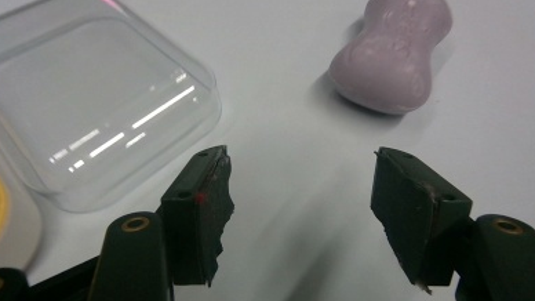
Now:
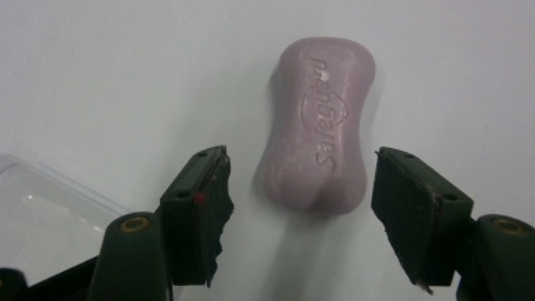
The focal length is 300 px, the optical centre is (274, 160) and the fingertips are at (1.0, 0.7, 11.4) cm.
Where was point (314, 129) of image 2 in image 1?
[394, 29]
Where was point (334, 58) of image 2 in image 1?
out of view
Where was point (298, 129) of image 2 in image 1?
[380, 27]
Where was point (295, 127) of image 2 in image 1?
[378, 26]
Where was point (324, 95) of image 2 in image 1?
[409, 13]
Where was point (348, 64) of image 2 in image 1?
[433, 1]
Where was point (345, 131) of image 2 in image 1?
[422, 39]
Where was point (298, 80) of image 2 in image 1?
[388, 0]
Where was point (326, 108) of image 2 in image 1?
[408, 20]
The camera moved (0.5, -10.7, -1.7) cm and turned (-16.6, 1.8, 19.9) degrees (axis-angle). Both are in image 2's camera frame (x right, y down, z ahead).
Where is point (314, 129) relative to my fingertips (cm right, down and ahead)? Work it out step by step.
Match in image 1: (394, 29)
Lens distortion: small
Without the rotation = (394, 29) rotated by (16.6, -1.8, -19.9) degrees = (329, -132)
Disparity in y = -132 - 129 = -261 px
Pixels from centre = -132 - 160 = -292 px
Depth = (focal length * move down - pixels from centre * move ahead) / disparity = (300 * (-10.7) - (-292) * (-1.7)) / (-261) = (-3210 - 496.4) / (-261) = -3706.4 / (-261) = 14.2 cm
Right of the camera = (x - centre x) * depth / focal length = (314 - 274) * 14.2 / 300 = 1.9 cm
Down from the camera = (y - centre y) * depth / focal length = (129 - 160) * 14.2 / 300 = -1.5 cm
From the fingertips = (right, down, depth) - fingertips = (1.9, -1.5, 14.2) - (1.0, 0.7, 11.4) = (0.9, -2.2, 2.8) cm
Between the fingers? no
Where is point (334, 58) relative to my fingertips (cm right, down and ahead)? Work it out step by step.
Match in image 1: out of view, so can't triangulate
Depth ≈ 14.9 cm
Right of the camera = (x - centre x) * depth / focal length = (334 - 274) * 14.9 / 300 = 3.0 cm
Down from the camera = (y - centre y) * depth / focal length = (58 - 160) * 14.9 / 300 = -5.1 cm
From the fingertips = (right, down, depth) - fingertips = (3.0, -5.1, 14.9) - (1.0, 0.7, 11.4) = (2.0, -5.8, 3.5) cm
Between the fingers? no
